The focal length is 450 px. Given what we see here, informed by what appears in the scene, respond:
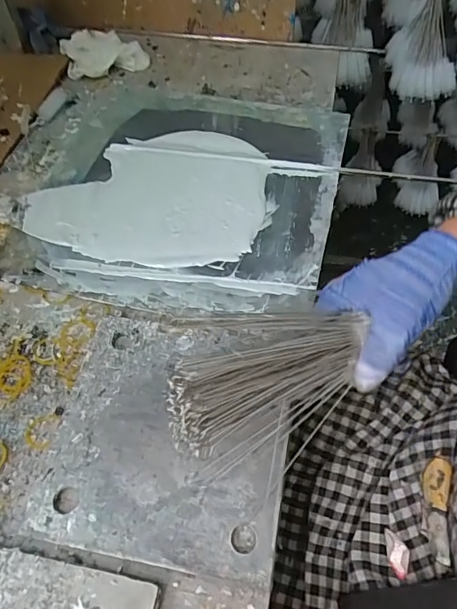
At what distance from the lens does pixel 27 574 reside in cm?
31.3

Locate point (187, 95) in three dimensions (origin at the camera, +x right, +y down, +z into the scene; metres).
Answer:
(-0.056, -0.285, 0.609)

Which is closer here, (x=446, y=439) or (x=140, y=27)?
(x=446, y=439)

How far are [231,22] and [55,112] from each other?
11.55 inches

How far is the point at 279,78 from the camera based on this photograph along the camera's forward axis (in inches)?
24.79

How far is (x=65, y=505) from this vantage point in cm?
34.8

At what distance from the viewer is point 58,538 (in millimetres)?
331

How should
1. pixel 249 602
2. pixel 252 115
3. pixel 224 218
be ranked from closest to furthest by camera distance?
pixel 249 602 < pixel 224 218 < pixel 252 115

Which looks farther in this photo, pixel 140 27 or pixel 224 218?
pixel 140 27

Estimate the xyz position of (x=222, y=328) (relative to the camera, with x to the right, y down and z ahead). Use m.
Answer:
(-0.006, 0.022, 0.420)

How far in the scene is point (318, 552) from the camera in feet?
1.29

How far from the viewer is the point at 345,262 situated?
121.1cm

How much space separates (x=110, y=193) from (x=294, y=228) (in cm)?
21.4

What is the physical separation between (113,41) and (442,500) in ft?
2.22

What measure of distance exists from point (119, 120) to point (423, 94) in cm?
58.7

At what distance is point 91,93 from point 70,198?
0.20m

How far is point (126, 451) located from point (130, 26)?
0.64 meters

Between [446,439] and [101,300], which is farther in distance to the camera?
[101,300]

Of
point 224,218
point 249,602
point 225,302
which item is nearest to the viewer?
point 249,602

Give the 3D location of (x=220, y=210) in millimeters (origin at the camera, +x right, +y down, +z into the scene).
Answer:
(-9, -105, 496)

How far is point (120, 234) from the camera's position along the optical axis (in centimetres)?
47.8

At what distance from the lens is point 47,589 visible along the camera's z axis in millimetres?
309

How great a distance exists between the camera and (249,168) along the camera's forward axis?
1.722 feet
